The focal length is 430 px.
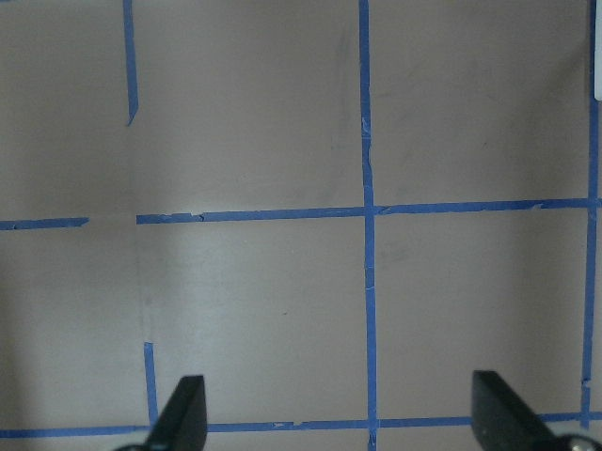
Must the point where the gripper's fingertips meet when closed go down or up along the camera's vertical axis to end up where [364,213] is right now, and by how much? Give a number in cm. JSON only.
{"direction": "up", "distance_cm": 7.0}

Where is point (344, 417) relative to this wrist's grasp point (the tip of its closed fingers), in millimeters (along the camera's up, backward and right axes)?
(-159, -328, 32)

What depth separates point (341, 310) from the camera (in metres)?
0.476

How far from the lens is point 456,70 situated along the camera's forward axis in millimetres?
450

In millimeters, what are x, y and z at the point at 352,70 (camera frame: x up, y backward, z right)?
(158, -451, 47)

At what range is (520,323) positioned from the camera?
0.475 metres

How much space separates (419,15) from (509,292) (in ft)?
1.011

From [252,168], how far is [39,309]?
0.283 metres

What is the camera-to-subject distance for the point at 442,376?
482mm

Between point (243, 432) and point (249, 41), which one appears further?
point (243, 432)

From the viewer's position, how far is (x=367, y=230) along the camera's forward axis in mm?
467

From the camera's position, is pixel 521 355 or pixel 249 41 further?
pixel 521 355

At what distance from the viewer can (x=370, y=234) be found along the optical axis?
46.8cm

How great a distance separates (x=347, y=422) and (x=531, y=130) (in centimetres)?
37.5

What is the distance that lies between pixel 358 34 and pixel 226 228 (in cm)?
24.6

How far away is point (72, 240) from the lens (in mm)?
471

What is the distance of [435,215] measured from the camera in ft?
1.525

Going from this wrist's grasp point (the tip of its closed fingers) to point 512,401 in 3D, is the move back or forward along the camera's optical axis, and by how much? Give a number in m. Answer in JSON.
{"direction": "back", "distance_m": 0.038}

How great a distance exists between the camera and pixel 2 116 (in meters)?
0.458

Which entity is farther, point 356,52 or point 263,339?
point 263,339

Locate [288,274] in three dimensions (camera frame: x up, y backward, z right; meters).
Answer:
(-0.057, -0.473, -0.020)

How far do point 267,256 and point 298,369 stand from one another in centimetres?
13.1

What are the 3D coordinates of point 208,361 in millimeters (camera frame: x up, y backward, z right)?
(-154, -483, -109)

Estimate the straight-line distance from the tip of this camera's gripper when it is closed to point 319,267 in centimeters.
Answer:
31.2

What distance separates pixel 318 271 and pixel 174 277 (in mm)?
157
